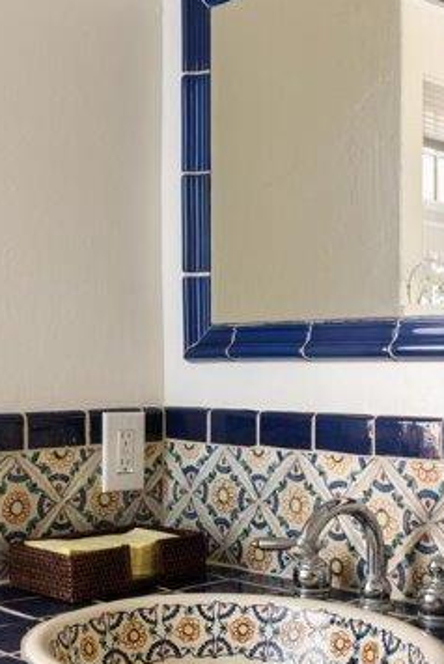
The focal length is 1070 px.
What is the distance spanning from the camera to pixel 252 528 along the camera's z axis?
1528 millimetres

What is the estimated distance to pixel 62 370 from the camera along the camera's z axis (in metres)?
1.58

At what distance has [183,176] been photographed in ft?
5.43

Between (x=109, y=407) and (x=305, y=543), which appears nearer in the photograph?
(x=305, y=543)

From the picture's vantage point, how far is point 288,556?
4.80ft

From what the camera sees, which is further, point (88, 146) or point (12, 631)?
point (88, 146)

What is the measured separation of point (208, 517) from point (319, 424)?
269 millimetres

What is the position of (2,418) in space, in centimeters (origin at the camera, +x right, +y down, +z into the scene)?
(-30, 12, 149)

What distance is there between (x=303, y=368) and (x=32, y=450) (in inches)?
15.7

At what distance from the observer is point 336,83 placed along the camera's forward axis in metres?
1.43

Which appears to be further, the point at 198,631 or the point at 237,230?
the point at 237,230

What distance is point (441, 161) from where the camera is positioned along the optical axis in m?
1.29

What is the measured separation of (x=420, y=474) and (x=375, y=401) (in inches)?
4.8

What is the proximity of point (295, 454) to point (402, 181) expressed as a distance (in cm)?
40

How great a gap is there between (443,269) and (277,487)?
0.40m

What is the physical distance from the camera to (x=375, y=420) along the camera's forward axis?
1366 millimetres

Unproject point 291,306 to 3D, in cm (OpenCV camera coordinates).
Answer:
(10, -4, 149)

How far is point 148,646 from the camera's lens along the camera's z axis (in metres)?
1.31

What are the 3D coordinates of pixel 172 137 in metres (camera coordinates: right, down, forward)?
(-0.08, -0.31, 1.69)

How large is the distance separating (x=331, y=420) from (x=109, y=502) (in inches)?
15.4

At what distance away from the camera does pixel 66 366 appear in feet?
5.19
